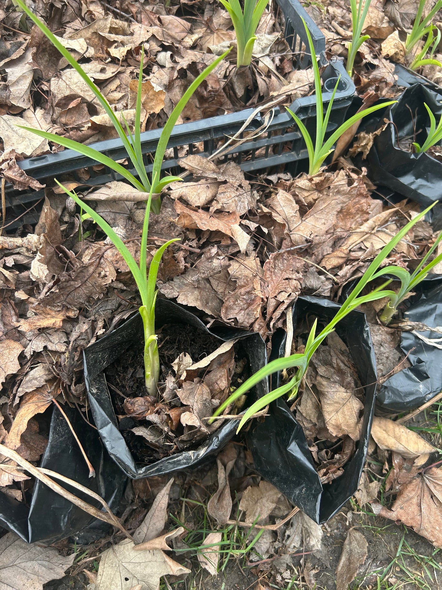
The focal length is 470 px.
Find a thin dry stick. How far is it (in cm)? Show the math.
Location: (76, 439)
Edge pixels: (54, 397), (94, 476)
Span in the image = sqrt((94 - 54)^2 + (476 - 397)^2) = 89 px
Actual span ≈ 7.8 cm
Distance = focal length * actual span / span in the image = 470 * 7.8 / 89 = 41.2 cm
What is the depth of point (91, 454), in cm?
44.3
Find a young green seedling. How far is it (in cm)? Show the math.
Location: (323, 120)
Edge pixels: (303, 20), (316, 173)
Span in the image = sqrt((316 - 303)^2 + (173 - 20)^2) = 154 px
Actual span ≈ 15.7 cm
Distance = focal length * actual span / span in the image = 470 * 15.7 / 154 = 47.9 cm
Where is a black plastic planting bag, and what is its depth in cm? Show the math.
Location: (290, 438)
Edge pixels: (296, 504), (338, 306)
Span in the image = sqrt((338 - 296)^2 + (504 - 306)^2) = 202 px
Actual span ≈ 18.5 cm
Distance = focal length * actual span / span in the image = 470 * 18.5 / 202 = 43.0 cm
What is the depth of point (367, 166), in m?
0.598
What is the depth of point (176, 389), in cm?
43.9
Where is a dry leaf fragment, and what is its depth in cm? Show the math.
Location: (398, 438)
Edge pixels: (372, 426), (432, 452)
Span in the image = sqrt((432 - 372)^2 + (452 - 426)^2) = 65 px
Actual span ≈ 6.9 cm
Distance = focal length * actual span / span in the image = 470 * 6.9 / 65 = 49.9 cm
